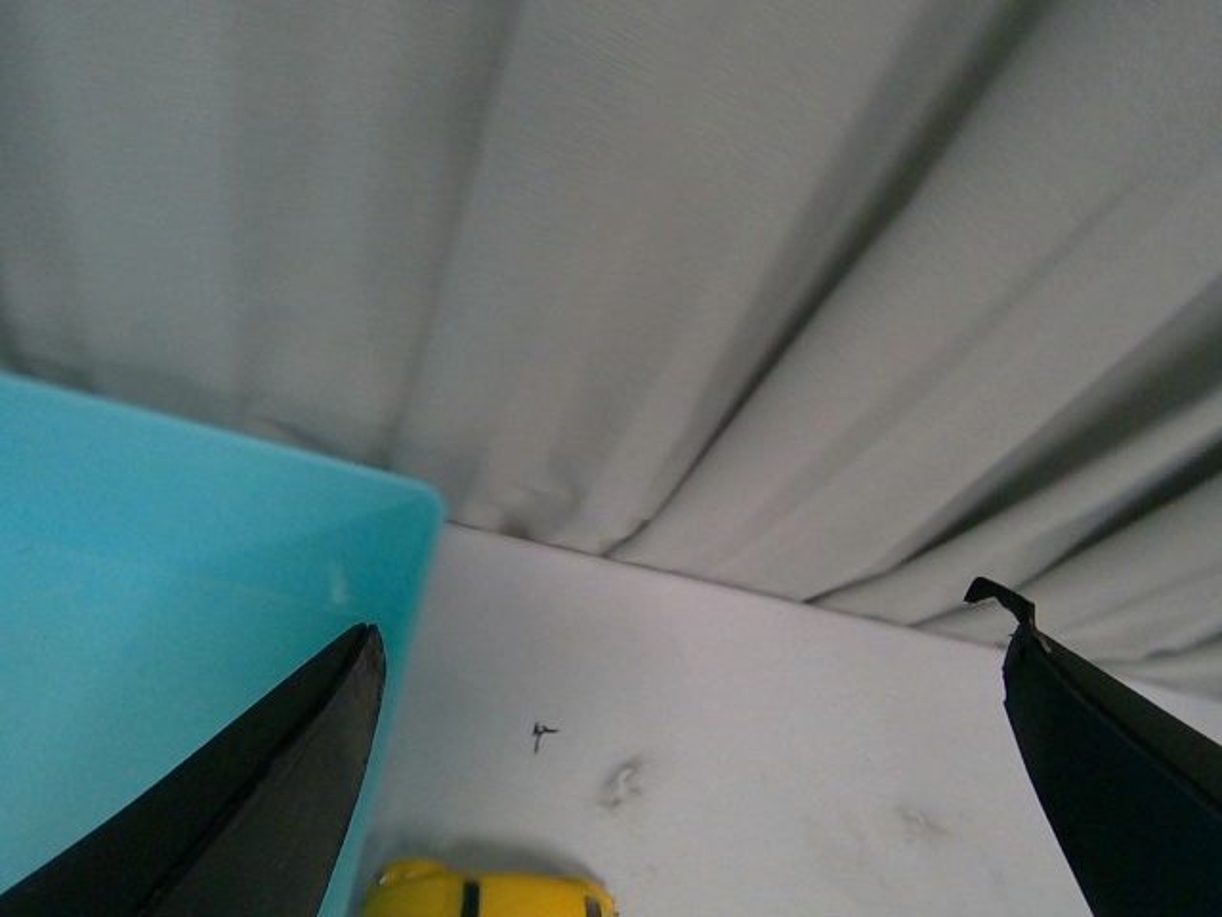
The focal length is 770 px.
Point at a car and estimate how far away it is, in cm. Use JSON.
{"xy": [413, 887], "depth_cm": 28.7}
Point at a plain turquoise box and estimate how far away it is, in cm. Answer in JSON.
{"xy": [184, 562], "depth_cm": 35.2}
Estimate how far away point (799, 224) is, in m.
0.266
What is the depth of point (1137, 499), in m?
0.384
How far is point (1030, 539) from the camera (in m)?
0.388
